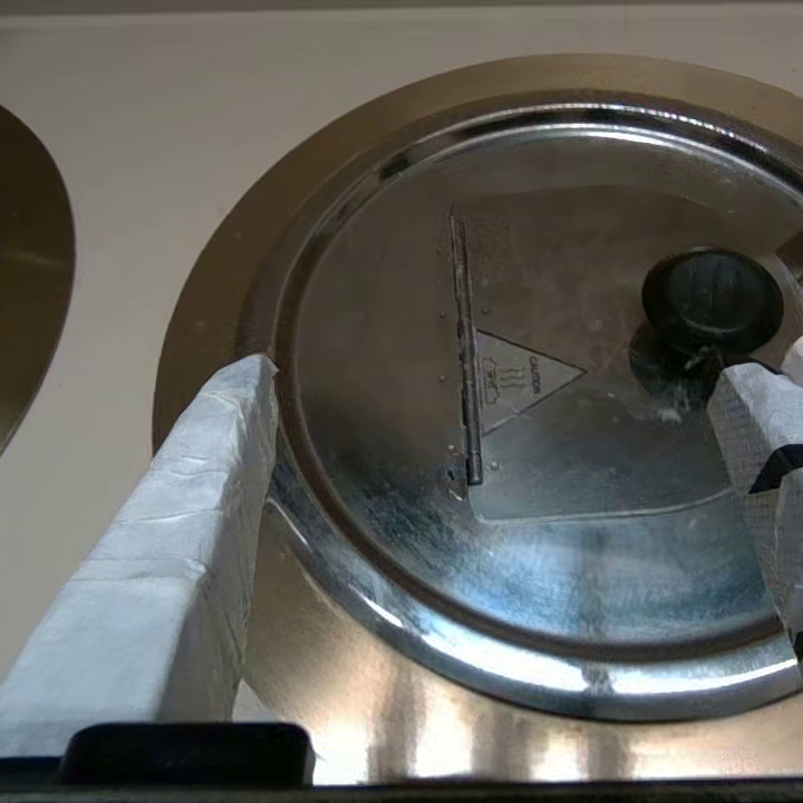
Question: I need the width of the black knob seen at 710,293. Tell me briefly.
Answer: The black knob seen at 710,293 measures 4.2 centimetres across.

